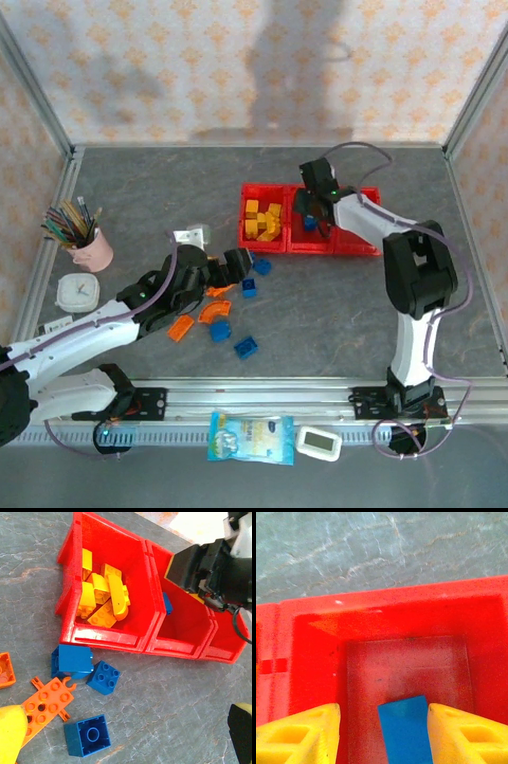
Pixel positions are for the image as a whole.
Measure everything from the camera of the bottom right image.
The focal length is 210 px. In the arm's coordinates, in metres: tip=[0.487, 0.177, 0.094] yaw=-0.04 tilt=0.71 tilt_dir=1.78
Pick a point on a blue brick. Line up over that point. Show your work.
Blue brick: at (406, 733)
Spot straight below the gripper: (396, 705)
Error right in the image ≈ 0.005 m
Error up in the image ≈ -0.016 m
Image right, in the arm's axes = (cos(yaw), sin(yaw)) = (cos(-0.04), sin(-0.04)) = (0.999, -0.040)
Image up, in the arm's axes = (-sin(yaw), cos(yaw)) = (0.040, 0.999)
Move = error right × image right + error up × image up = 0.005 × (0.999, -0.040) + (-0.016) × (0.040, 0.999) = (0.004, -0.016) m
Goal = tip + move = (0.487, 0.177) + (0.004, -0.016) = (0.491, 0.161) m
Length of the move = √(0.004² + (-0.016)²) = 0.016 m
Lined up already (within 0.02 m)? 0.016 < 0.02, so yes
